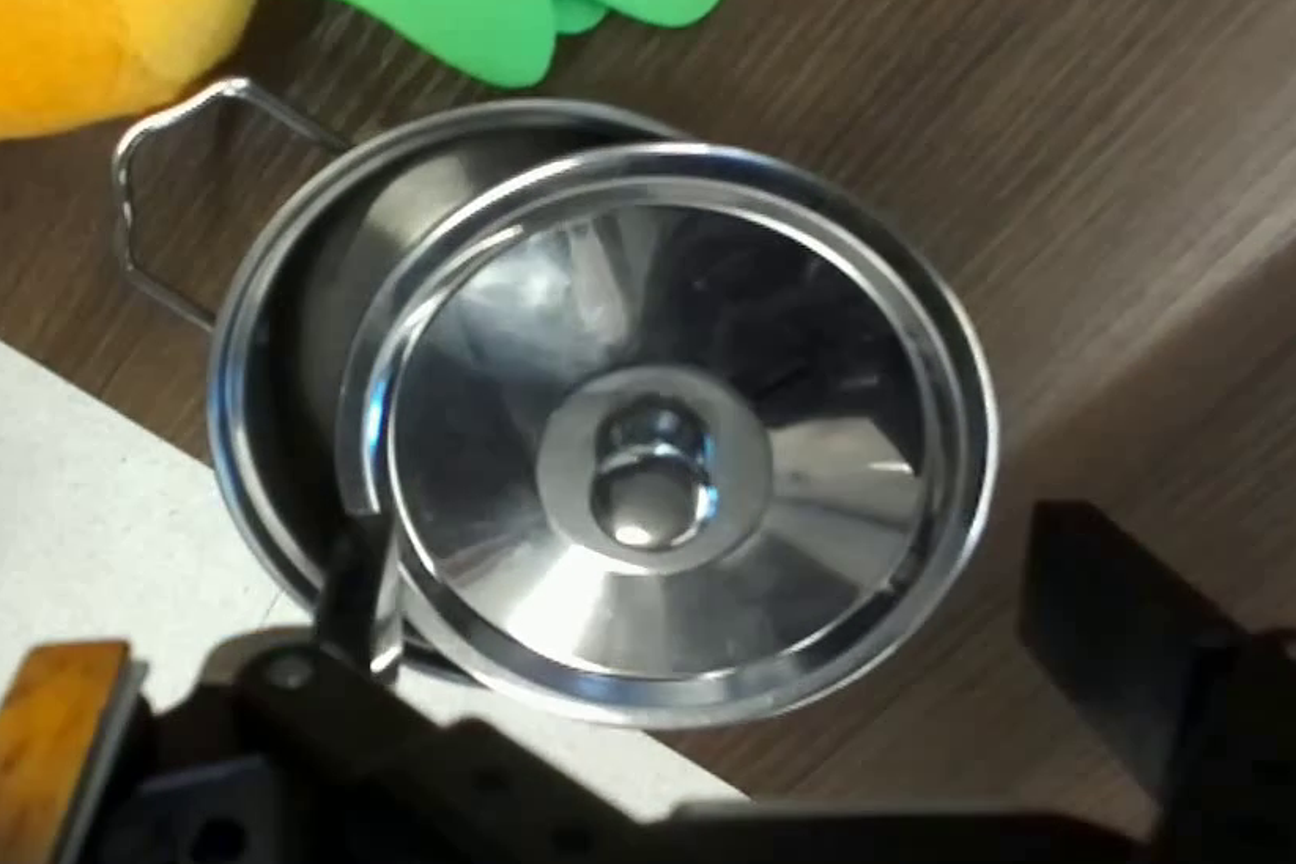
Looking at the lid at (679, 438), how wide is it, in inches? approximately 3.6 inches
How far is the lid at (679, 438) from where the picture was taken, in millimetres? approximately 169 millimetres
